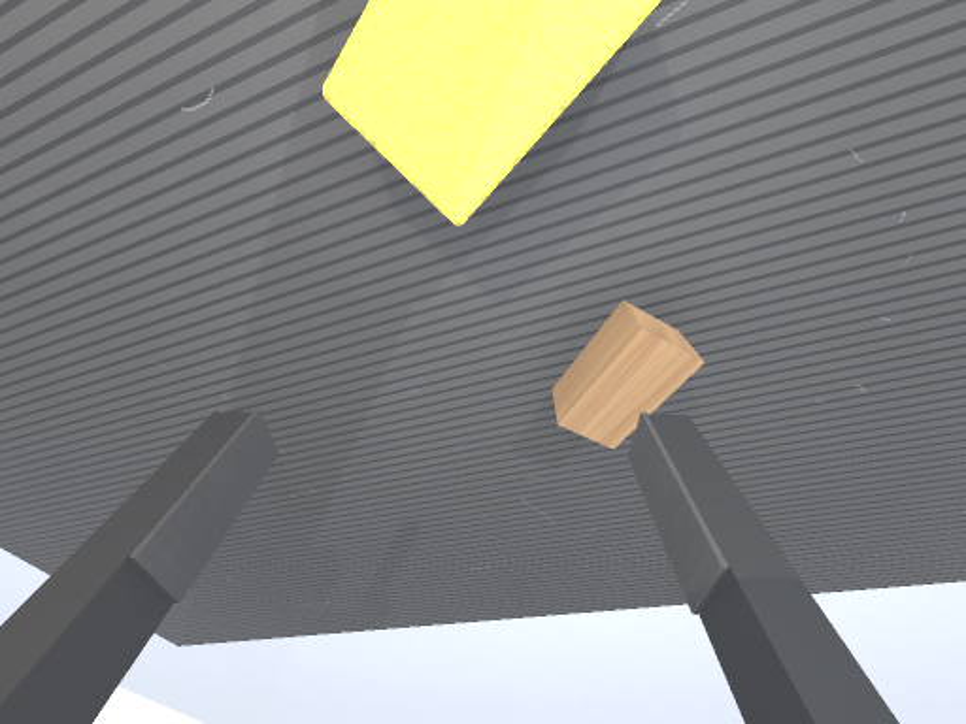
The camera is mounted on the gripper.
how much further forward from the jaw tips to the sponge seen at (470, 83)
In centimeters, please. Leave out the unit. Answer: 9.3
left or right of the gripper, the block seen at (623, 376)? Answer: right
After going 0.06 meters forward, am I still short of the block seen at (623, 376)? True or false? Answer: True
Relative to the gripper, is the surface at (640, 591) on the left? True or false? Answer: False
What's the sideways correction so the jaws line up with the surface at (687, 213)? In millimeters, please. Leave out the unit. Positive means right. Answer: +101
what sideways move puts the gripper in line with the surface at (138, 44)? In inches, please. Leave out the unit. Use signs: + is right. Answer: -5.3
